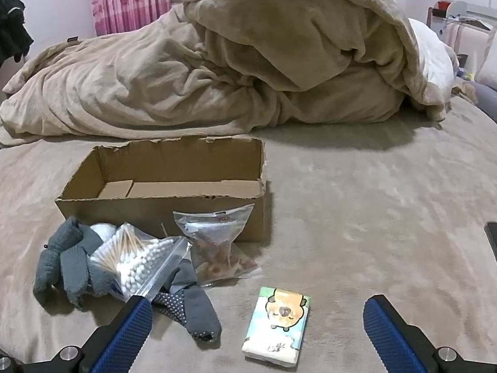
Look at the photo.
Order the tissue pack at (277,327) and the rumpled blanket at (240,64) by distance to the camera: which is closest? tissue pack
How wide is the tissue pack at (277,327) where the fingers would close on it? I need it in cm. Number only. 4.6
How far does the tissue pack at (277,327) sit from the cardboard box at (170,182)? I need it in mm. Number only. 266
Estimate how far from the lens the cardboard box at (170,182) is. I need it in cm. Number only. 38.2
